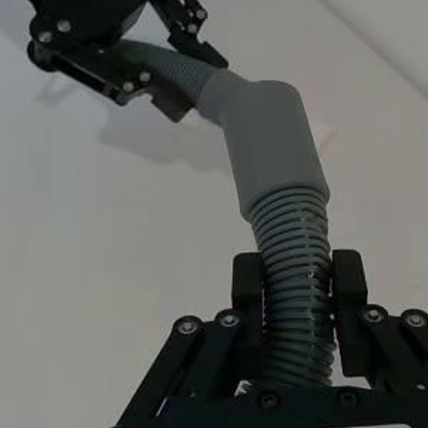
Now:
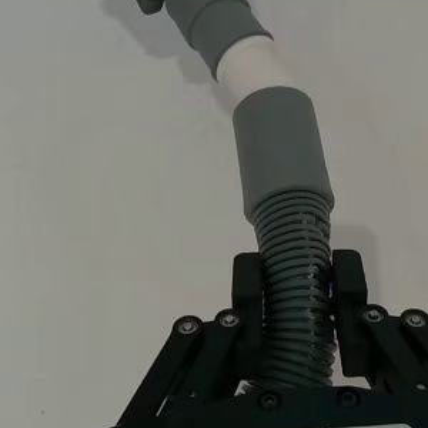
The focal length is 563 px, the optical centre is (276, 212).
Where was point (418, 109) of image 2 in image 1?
hidden
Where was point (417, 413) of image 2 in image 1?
on the gripper
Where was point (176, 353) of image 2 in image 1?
on the gripper
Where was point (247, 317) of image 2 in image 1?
on the gripper
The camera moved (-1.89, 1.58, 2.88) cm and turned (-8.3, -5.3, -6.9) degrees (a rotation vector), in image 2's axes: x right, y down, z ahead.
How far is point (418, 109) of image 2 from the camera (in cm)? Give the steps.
Same point in image 1: hidden, so can't triangulate
Depth ≈ 29.2 cm
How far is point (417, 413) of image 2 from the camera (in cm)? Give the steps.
Same point in image 1: it moves with the camera, so can't triangulate
Depth ≈ 11.3 cm
